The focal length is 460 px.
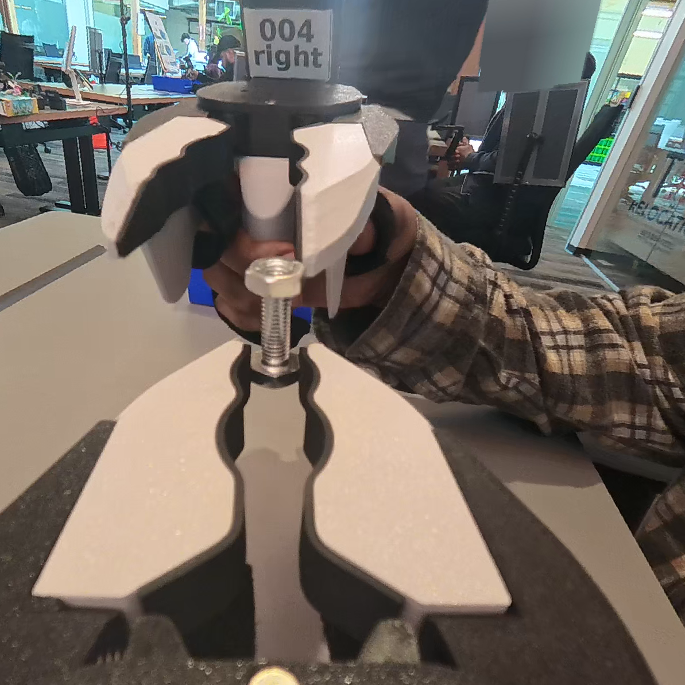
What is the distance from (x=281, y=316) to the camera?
0.120m

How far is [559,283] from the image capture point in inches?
136.75

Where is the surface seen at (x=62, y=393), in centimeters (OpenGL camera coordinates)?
(-23.3, -4.2, -34.8)

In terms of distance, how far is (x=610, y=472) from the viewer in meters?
0.491

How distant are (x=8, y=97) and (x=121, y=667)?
256.2 cm

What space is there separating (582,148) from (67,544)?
216.3cm

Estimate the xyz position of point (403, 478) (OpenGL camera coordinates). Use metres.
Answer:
(0.010, -0.025, -0.083)

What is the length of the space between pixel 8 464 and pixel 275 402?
0.204m

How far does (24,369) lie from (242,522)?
0.395 meters

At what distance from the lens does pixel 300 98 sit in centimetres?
20.3

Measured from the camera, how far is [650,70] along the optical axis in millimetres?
3768

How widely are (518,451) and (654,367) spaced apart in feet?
0.379

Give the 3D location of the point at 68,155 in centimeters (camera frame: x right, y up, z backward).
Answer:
(-181.5, 120.5, -289.6)

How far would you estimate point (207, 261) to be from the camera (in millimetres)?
199

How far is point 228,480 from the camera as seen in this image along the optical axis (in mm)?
77

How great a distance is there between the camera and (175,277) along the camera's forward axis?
18.0 centimetres

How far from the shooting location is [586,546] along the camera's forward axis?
1.059 ft
